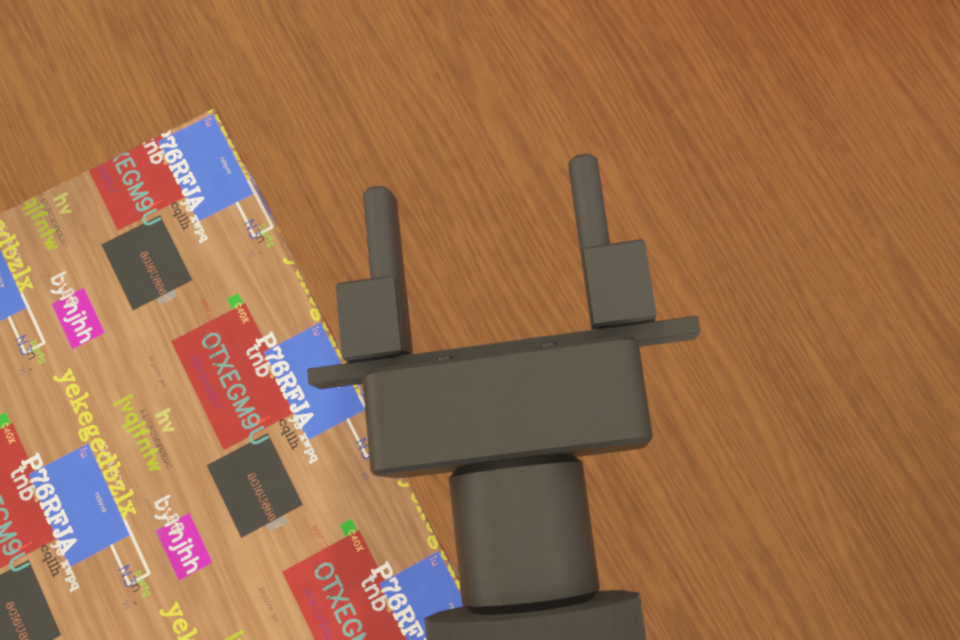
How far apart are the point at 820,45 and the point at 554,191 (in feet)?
1.742

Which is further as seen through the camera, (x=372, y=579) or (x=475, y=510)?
(x=372, y=579)

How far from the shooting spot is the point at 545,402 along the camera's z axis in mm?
289

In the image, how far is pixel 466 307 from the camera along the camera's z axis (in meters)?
1.503

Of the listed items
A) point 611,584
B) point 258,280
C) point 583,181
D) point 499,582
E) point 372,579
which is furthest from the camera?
point 611,584

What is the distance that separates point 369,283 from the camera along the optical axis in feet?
1.034

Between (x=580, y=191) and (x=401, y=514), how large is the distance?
1.014ft

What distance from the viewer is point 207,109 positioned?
1570 mm

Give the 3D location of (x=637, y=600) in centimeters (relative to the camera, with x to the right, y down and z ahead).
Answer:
(4.9, 8.7, 28.8)

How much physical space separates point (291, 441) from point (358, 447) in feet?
0.137

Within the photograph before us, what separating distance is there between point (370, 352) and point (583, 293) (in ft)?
3.987

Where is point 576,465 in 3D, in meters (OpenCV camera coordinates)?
(0.031, 0.047, 0.297)

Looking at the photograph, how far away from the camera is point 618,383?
11.29 inches

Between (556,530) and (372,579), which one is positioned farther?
(372,579)

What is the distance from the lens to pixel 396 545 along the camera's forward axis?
0.561 metres

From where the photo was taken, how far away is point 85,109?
5.153 feet

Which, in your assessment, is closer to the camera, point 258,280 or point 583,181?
point 583,181

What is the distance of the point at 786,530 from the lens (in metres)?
1.434

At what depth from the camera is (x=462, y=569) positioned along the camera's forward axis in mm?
294

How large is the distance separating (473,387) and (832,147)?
1.430m

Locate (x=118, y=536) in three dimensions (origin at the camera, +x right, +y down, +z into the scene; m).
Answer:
(-0.219, 0.131, 0.562)

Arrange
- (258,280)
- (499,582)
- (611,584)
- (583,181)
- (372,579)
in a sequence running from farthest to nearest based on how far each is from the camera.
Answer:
(611,584) > (258,280) > (372,579) > (583,181) > (499,582)

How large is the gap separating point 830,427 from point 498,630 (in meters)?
1.320
